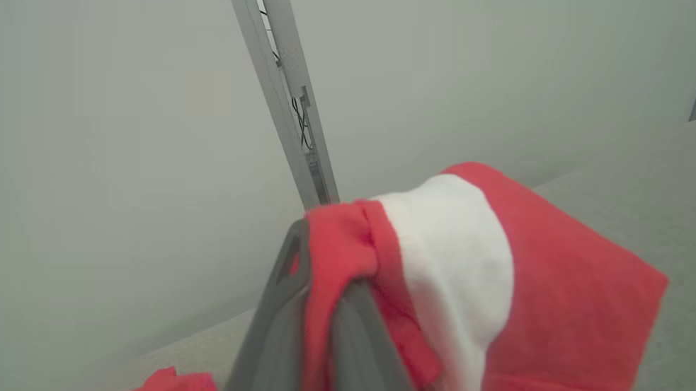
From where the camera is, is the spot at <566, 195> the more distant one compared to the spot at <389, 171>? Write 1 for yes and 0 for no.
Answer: 0
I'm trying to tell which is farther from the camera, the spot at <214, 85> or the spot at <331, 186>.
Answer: the spot at <331, 186>
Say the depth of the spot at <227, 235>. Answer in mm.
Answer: 589mm
